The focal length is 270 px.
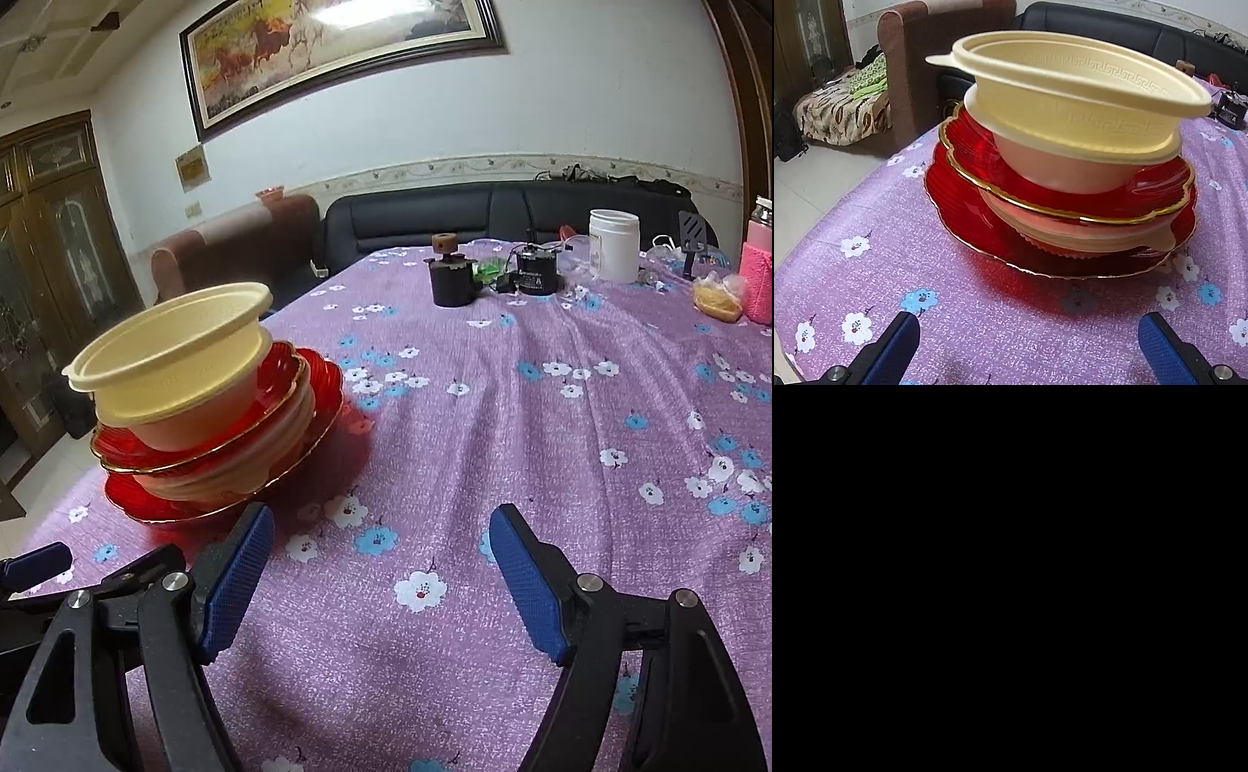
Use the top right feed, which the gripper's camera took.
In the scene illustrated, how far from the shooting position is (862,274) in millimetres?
173

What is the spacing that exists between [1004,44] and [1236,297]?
261mm

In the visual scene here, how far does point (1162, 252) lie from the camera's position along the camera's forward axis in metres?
0.137

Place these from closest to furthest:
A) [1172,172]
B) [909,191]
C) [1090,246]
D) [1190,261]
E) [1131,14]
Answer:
1. [1090,246]
2. [1172,172]
3. [1190,261]
4. [909,191]
5. [1131,14]

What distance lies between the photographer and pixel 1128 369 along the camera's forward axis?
123 millimetres

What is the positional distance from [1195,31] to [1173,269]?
5.846 feet

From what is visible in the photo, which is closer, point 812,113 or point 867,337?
point 867,337

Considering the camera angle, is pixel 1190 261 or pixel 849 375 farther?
pixel 1190 261

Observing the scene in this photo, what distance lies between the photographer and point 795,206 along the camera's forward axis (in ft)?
4.765

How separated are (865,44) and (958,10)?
200.0cm

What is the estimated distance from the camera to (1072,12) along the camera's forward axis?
136.6 centimetres

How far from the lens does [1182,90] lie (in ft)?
0.454

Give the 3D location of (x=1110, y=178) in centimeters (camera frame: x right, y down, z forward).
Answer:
(5.1, -0.9, 13.5)

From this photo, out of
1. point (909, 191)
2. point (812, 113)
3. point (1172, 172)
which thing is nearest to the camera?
point (1172, 172)

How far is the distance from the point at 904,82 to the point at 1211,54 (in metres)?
1.618

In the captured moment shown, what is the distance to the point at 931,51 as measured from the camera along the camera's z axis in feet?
3.977

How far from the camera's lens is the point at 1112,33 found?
50.87 inches

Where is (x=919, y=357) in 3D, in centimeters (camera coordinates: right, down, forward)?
(-5.5, 9.2, 13.0)

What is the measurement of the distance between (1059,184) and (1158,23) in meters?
1.696

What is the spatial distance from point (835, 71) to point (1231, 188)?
3518mm

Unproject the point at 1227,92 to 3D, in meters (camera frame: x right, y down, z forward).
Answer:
(0.416, -0.221, 0.391)

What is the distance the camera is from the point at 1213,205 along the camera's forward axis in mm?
231
